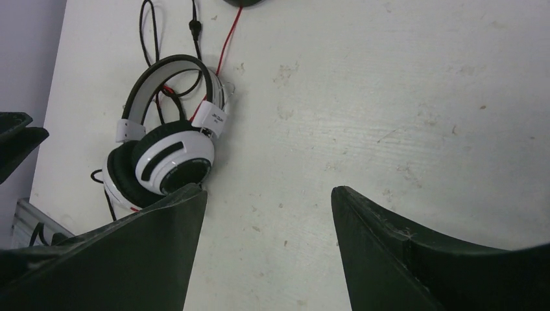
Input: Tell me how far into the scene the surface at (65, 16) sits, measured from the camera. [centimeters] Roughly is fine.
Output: 62 centimeters
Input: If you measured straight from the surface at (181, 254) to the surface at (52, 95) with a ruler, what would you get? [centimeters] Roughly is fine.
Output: 71 centimeters
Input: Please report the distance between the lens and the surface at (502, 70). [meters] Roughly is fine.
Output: 0.24 meters
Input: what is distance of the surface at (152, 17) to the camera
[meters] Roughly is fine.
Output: 0.47 meters
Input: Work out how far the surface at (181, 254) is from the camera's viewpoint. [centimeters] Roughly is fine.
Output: 11 centimeters
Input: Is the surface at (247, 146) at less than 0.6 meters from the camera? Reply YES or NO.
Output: YES
